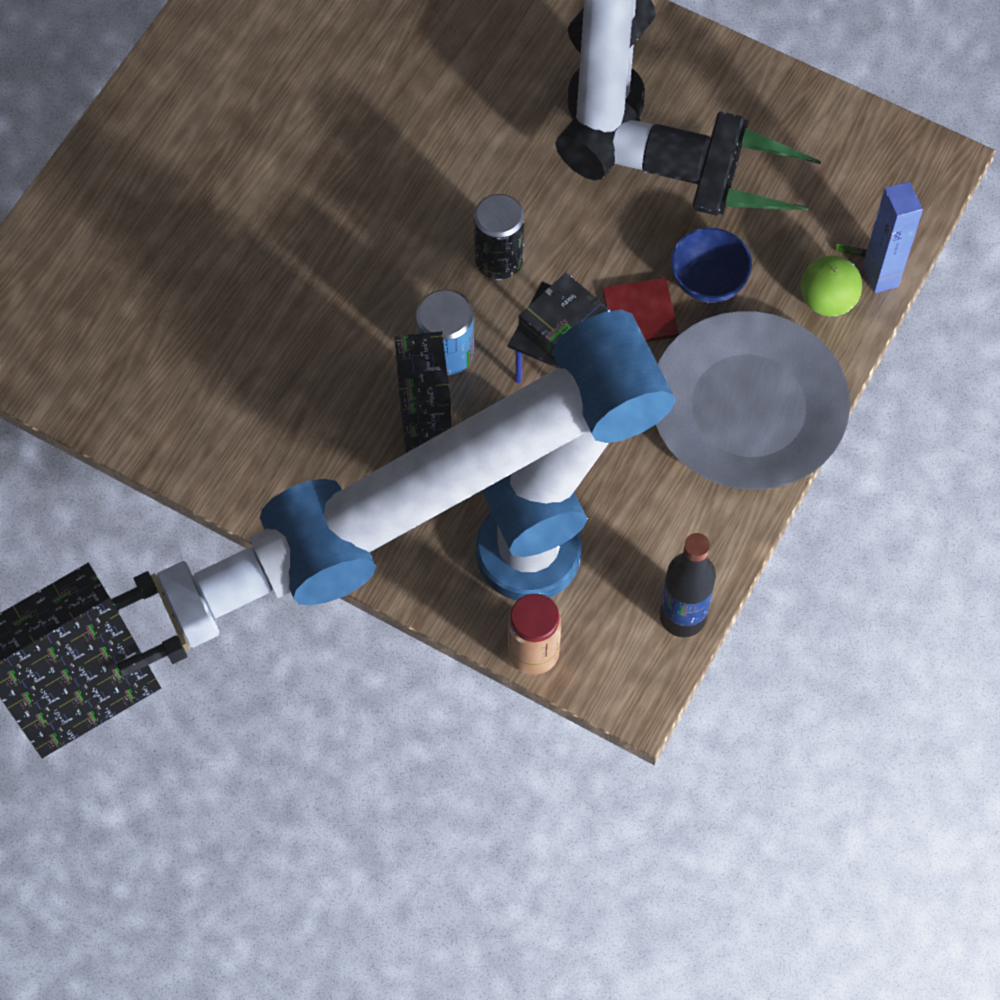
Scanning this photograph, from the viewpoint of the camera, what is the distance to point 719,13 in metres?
4.21

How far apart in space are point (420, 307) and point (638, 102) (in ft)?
1.56

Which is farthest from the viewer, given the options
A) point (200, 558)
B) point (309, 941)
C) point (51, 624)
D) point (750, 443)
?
point (200, 558)

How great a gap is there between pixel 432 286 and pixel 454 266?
43mm

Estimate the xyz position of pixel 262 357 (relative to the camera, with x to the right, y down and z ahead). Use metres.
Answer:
(-0.318, -0.191, 3.155)

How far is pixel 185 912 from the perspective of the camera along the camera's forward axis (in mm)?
3541

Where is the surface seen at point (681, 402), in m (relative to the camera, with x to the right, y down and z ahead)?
(0.240, -0.129, 3.119)

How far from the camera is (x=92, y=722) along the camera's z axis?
2.79m

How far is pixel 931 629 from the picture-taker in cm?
372.8

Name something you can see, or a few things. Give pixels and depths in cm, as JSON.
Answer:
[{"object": "tile", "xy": [645, 307], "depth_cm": 317.6}]

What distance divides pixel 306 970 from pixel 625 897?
0.49 m

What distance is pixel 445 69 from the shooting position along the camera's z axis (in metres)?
3.34

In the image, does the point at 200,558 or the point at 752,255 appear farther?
the point at 200,558

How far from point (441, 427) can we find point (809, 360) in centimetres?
51.4

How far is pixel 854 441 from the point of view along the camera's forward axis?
3.86 metres

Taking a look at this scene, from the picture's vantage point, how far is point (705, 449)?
3090 mm

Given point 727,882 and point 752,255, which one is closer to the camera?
point 752,255

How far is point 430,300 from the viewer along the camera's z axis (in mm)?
3065
